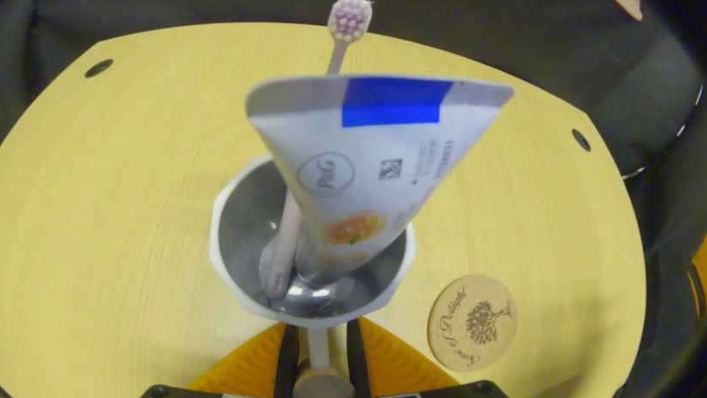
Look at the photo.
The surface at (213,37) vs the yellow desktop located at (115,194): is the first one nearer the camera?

no

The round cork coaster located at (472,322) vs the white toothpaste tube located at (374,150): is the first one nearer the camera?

no

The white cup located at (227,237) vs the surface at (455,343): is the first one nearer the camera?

yes

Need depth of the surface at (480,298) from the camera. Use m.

0.228

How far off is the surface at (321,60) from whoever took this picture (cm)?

33.8

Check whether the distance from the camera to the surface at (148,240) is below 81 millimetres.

no

